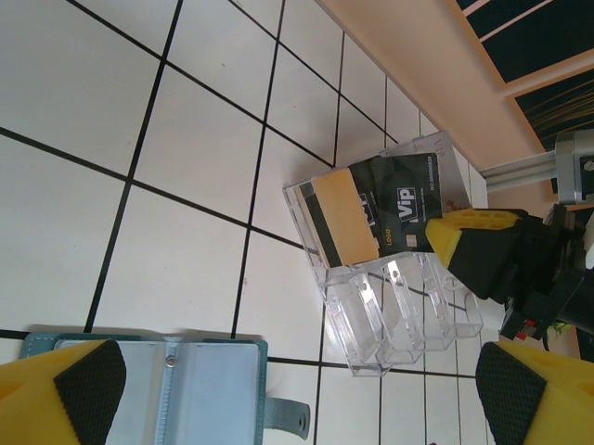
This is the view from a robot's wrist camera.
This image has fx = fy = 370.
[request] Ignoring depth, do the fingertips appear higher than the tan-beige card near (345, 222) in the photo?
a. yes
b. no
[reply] b
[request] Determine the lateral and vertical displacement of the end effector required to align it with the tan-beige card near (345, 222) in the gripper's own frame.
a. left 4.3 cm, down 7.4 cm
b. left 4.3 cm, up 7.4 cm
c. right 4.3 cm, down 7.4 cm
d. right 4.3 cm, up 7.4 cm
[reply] c
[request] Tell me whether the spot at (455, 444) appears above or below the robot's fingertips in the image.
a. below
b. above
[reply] a
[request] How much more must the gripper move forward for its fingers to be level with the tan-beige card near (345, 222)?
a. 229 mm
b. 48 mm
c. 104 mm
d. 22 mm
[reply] a
